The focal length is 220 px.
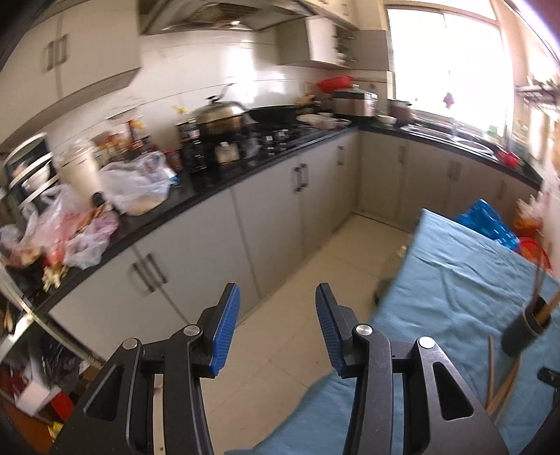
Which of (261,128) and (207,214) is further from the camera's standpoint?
(261,128)

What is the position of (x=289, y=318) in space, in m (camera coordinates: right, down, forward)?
(0.058, 0.456, 1.093)

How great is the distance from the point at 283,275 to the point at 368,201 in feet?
3.183

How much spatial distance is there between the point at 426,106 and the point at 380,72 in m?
0.508

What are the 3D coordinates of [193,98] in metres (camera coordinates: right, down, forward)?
(-0.465, -0.737, 0.945)

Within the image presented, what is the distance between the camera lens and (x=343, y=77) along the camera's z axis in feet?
4.574

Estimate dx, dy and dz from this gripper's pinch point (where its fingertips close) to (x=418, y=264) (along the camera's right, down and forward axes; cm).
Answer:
(30.2, 3.3, 26.0)

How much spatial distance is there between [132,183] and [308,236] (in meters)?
1.006

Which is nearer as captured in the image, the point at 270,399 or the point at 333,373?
the point at 333,373

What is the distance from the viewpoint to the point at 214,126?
830mm

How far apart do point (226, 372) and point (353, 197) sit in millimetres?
1526

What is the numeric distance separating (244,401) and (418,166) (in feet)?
5.606

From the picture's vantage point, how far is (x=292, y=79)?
54.52 inches

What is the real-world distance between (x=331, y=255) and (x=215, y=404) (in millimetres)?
1156

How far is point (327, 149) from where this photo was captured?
111.7cm

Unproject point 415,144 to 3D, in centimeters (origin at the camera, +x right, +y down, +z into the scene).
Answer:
(91.0, -58.8, 112.9)

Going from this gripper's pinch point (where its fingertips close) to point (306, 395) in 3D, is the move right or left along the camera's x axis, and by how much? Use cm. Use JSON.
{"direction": "right", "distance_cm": 4.0}

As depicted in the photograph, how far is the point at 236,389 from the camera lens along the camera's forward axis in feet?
2.604

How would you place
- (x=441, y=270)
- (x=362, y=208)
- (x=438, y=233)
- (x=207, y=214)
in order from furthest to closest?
(x=362, y=208), (x=207, y=214), (x=438, y=233), (x=441, y=270)

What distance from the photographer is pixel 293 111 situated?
1022 mm

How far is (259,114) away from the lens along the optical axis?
106.0 centimetres

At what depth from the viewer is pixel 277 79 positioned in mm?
1288

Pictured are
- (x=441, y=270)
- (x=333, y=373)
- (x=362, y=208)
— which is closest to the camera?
(x=333, y=373)

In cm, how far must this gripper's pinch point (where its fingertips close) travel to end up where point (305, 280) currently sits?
120.2

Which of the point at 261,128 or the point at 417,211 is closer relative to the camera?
the point at 261,128

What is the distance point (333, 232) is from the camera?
1599 mm

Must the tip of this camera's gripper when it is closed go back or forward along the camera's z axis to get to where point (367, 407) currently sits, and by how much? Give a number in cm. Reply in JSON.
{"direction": "back", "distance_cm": 8.9}
